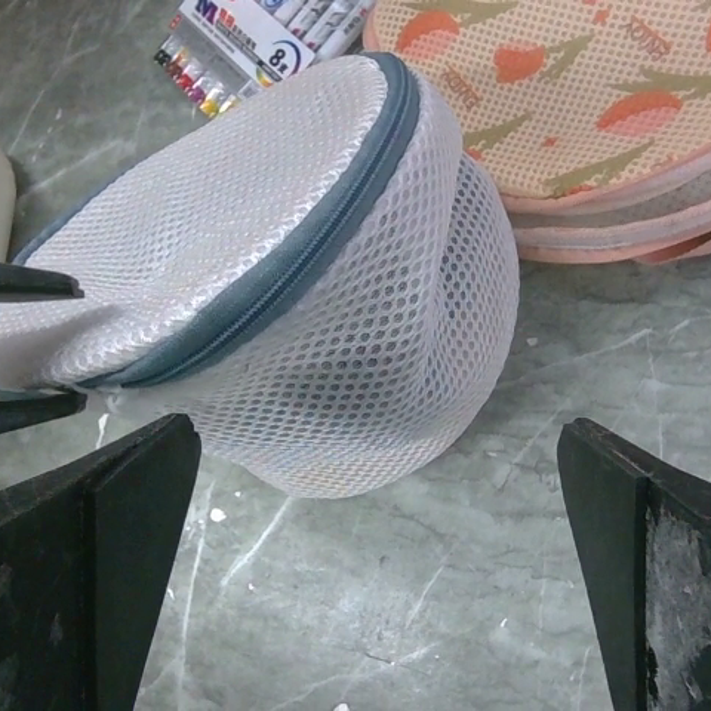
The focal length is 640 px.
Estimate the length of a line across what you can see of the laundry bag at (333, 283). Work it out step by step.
Real size ≈ 12.7 cm
Edge pixels: (111, 410), (495, 192)
Size in the image = √((495 - 111)² + (410 - 192)²) = 442 px
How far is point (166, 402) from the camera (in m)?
0.167
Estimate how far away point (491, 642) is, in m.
0.261
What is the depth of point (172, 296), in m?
0.154
